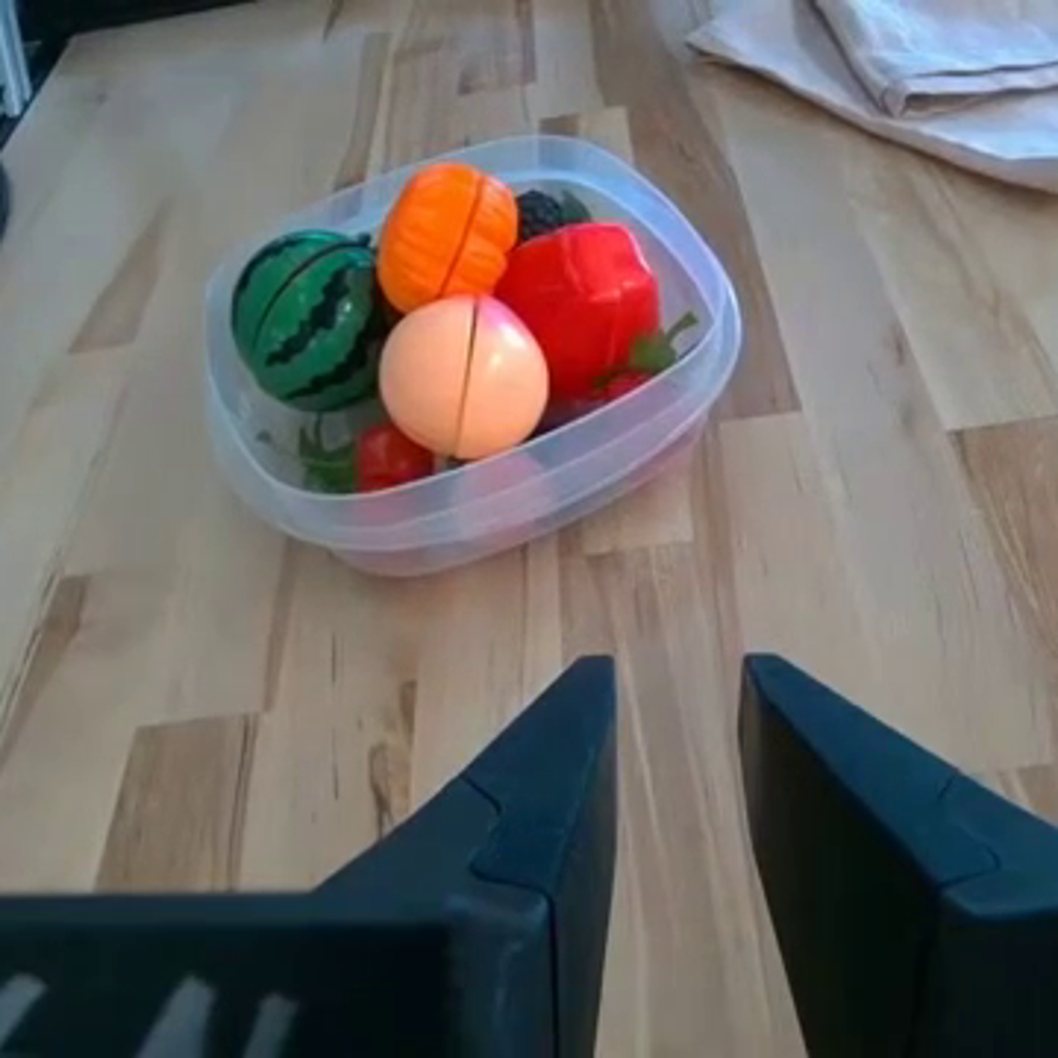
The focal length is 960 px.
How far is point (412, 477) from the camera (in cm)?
29.4
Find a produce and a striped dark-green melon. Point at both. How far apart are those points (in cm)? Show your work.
Produce: pixel (448, 236), depth ≈ 29.0 cm
Striped dark-green melon: pixel (310, 321), depth ≈ 29.9 cm
Gap across the image ≈ 5.1 cm
Depth gap = 29.9 − 29.0 = 0.9 cm
Total distance = √(gap across the image² + depth gap²) = √(5.1² + 0.9²) = 5.2 cm
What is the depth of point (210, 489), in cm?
33.7
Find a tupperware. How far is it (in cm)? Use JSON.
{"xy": [409, 530], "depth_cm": 26.7}
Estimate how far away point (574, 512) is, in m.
0.27
